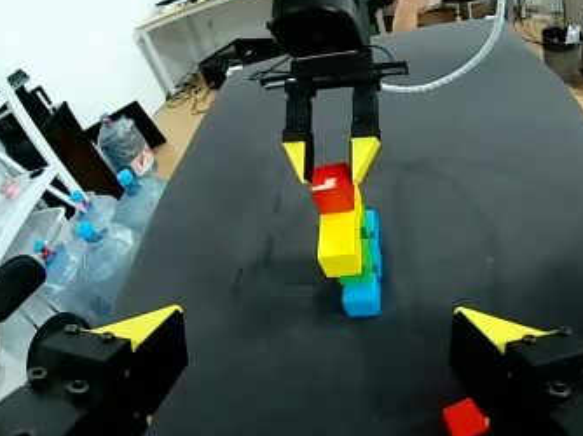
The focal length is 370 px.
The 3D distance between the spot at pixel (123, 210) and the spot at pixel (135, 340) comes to 56 in.
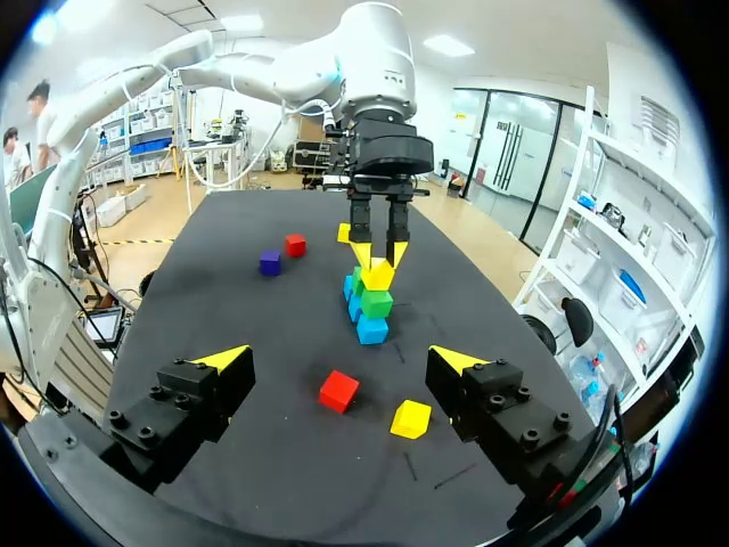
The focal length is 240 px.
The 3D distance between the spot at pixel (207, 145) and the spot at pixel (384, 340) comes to 87 in.
